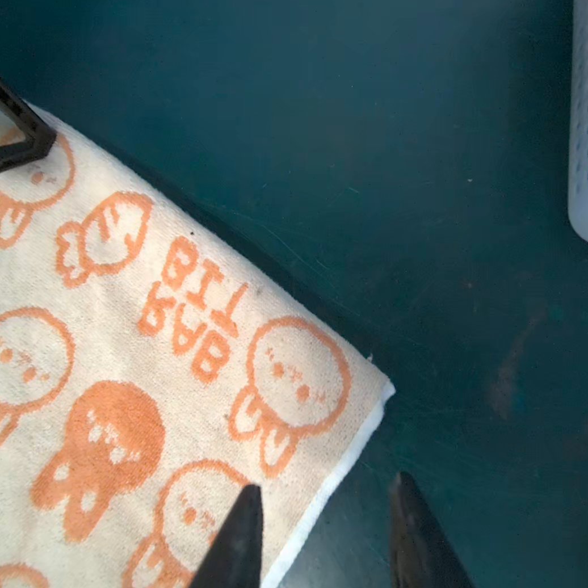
**Question:** how far do the fingers have to go forward to get to the cloth at (37, 390)
**Answer:** That'd be 8.5 cm.

**Question:** Left of the end effector or right of it, where's the cloth at (37, 390)?
**Answer:** Hmm, left.

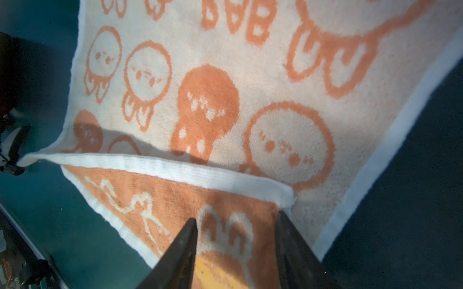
**Question:** how far do the fingers have to go forward to get to the cloth at (241, 107)
**Answer:** That'd be 3.1 cm.

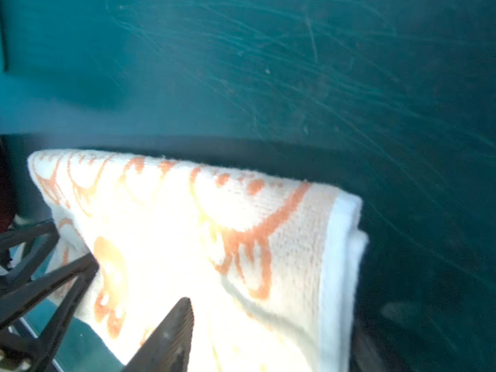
**Question:** how far do the fingers have to go forward to get to the towel at (248, 242)
**Answer:** That'd be 0.7 cm.

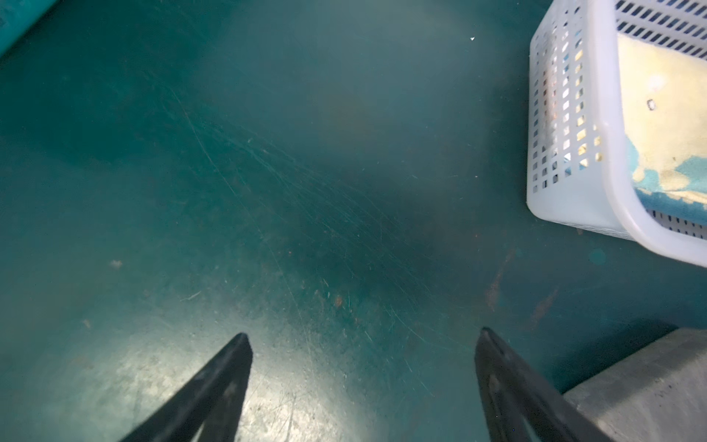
**Question:** how far do the fingers have to go forward to get to the white basket at (580, 189)
**Answer:** That'd be 9.6 cm.

